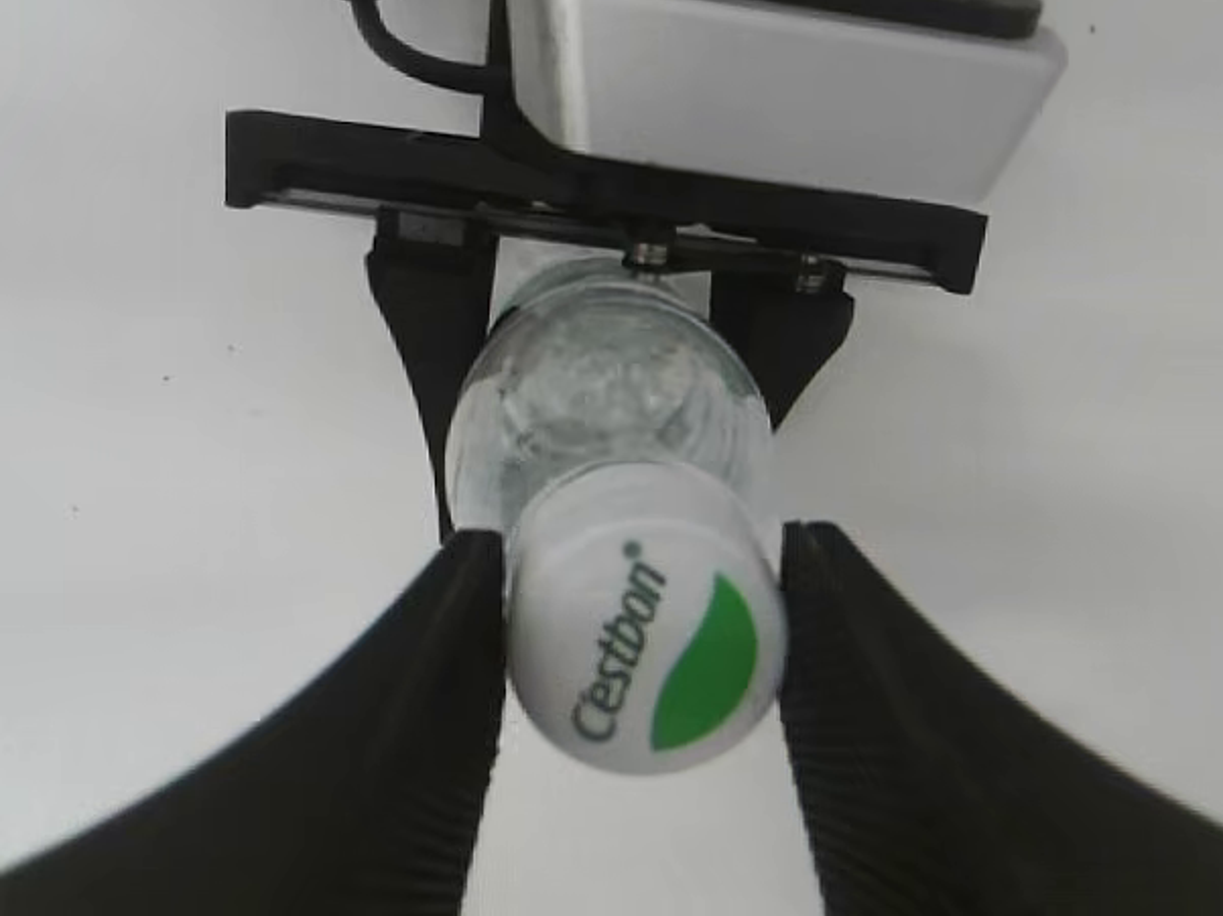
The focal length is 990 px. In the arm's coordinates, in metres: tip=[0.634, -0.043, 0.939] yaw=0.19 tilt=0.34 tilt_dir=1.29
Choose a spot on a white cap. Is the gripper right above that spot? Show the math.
White cap: pixel (647, 632)
Spot straight below the gripper: (645, 600)
Error right in the image ≈ -0.004 m
Error up in the image ≈ 0.004 m
Image right, in the arm's axes = (cos(yaw), sin(yaw)) = (cos(0.19), sin(0.19)) = (0.982, 0.189)
Image up, in the arm's axes = (-sin(yaw), cos(yaw)) = (-0.189, 0.982)
Move = error right × image right + error up × image up = -0.004 × (0.982, 0.189) + 0.004 × (-0.189, 0.982) = (-0.005, 0.003) m
Target = tip + move = (0.634, -0.043) + (-0.005, 0.003) = (0.629, -0.040) m
Distance to move = √((-0.005)² + 0.003²) = 0.006 m
Lined up (within 0.02 m)? 0.006 < 0.02, so yes
